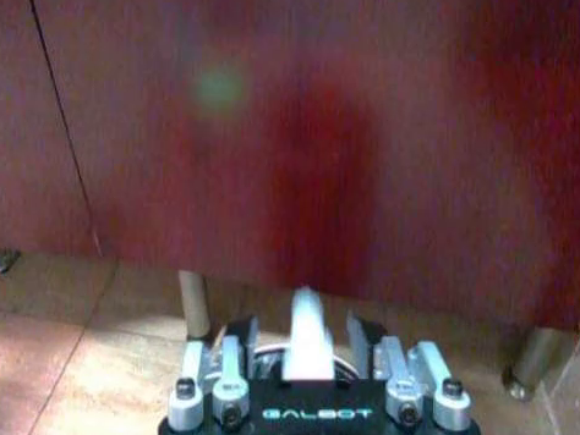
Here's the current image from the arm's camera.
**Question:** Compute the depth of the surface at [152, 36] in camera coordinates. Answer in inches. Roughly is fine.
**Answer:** 18in

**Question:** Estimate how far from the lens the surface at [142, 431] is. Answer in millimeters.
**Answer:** 717mm

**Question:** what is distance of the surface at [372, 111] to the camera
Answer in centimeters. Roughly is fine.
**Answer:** 46cm

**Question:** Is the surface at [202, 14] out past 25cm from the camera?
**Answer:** Yep

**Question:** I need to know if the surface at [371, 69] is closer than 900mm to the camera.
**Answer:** Yep

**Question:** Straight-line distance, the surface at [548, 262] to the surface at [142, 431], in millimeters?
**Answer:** 684mm

